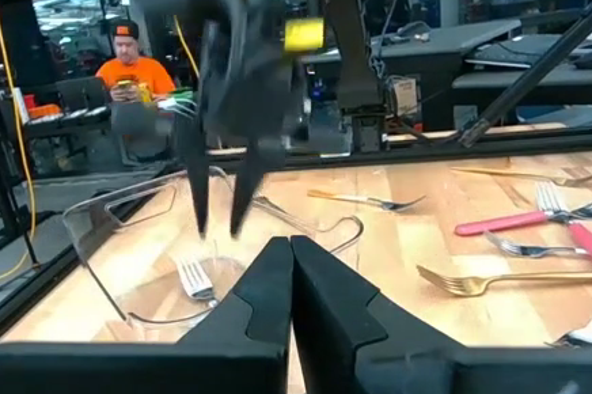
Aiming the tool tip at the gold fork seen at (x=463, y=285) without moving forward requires 182mm to the right and 168mm down.
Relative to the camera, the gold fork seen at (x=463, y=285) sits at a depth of 388mm.
